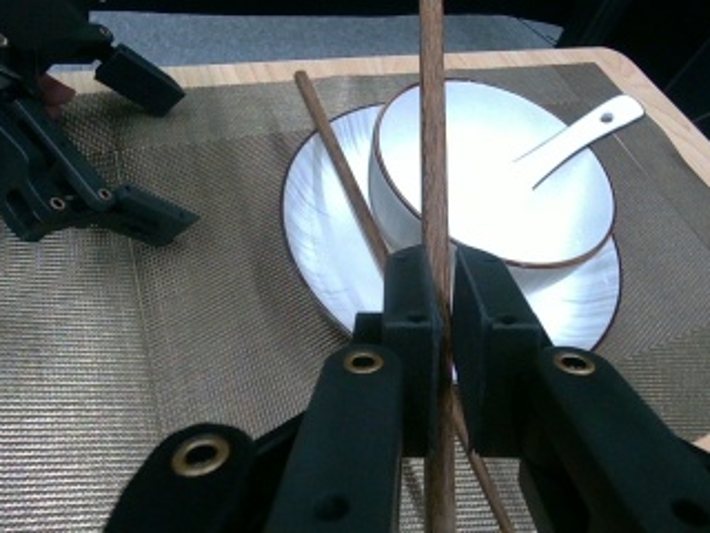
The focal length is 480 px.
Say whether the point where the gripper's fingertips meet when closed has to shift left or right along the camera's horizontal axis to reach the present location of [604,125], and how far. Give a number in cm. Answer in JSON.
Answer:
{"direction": "right", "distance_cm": 10.4}

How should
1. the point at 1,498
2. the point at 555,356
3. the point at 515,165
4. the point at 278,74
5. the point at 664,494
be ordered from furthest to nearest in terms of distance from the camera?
the point at 278,74, the point at 515,165, the point at 1,498, the point at 555,356, the point at 664,494

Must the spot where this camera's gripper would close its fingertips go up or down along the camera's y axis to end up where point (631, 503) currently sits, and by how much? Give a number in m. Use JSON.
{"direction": "down", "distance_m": 0.017}

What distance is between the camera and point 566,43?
1234mm

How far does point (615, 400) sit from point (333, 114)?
29.0 centimetres

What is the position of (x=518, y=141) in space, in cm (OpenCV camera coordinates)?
(8.3, -6.4, 24.0)

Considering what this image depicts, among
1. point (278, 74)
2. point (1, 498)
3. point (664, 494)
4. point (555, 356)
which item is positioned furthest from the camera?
point (278, 74)

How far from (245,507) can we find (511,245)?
0.629 feet

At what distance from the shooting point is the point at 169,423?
0.659 feet

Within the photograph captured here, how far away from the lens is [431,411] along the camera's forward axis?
0.256 feet

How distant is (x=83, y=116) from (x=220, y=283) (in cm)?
13.6

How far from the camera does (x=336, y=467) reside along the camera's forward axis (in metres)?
0.054

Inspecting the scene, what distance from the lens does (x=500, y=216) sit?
9.09 inches

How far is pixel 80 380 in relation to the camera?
0.205 m

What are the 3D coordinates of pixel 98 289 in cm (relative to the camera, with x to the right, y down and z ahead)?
(-11.6, 1.1, 22.8)

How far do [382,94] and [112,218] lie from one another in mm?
207

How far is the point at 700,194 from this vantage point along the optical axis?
0.343m

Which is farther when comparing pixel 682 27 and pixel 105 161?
pixel 682 27

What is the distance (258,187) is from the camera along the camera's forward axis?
0.277 metres

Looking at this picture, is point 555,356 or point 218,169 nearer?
point 555,356

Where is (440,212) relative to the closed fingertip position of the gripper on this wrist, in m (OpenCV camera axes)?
(0.004, -0.020, 0.008)

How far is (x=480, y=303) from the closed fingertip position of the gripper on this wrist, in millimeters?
30

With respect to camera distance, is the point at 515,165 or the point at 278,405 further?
the point at 515,165

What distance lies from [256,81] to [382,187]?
176 millimetres

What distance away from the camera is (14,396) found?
0.649 feet

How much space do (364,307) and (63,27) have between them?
0.169 meters

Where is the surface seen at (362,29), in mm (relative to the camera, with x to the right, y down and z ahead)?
(23, -646, 1315)
